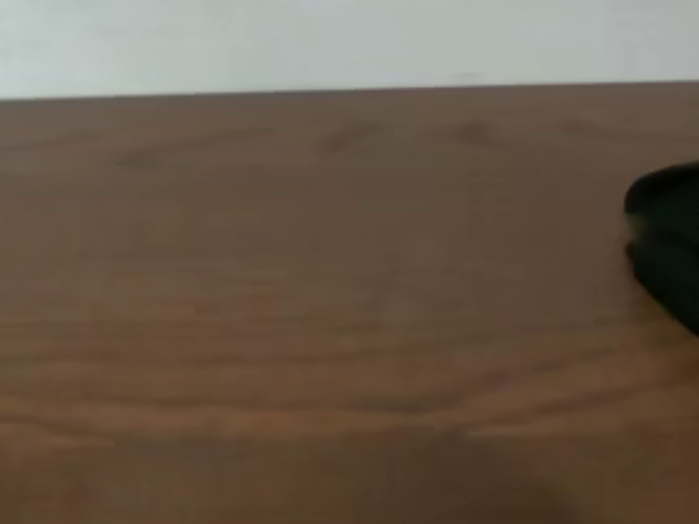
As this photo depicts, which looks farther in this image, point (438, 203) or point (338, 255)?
point (438, 203)

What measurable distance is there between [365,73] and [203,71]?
12.0cm

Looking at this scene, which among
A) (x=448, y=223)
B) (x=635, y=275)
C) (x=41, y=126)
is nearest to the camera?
(x=635, y=275)

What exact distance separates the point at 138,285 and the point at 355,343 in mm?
118

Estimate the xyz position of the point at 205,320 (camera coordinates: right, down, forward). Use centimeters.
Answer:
(-6.8, 2.7, 38.6)

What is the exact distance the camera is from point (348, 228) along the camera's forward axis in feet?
1.465

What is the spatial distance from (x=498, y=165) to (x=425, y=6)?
141 millimetres

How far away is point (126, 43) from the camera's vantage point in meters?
0.579

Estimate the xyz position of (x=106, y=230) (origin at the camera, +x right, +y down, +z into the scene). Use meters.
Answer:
(-0.136, -0.018, 0.451)

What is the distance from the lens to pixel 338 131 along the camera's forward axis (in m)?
0.545

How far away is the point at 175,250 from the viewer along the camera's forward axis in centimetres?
43.3

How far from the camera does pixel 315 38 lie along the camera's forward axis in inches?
22.66

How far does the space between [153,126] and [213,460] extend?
0.305m

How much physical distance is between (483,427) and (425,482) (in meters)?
0.036

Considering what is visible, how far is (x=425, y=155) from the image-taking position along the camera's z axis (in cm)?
51.2

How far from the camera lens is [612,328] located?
37.4cm

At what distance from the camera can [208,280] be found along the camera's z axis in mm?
411

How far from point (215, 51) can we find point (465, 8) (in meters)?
0.183

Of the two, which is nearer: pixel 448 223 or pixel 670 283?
pixel 670 283

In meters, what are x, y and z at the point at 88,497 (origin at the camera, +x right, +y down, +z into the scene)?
(-0.096, 0.087, 0.305)

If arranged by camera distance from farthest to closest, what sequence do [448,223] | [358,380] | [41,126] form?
[41,126] > [448,223] > [358,380]

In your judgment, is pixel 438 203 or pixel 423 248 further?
pixel 438 203

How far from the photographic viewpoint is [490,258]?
42.1 centimetres
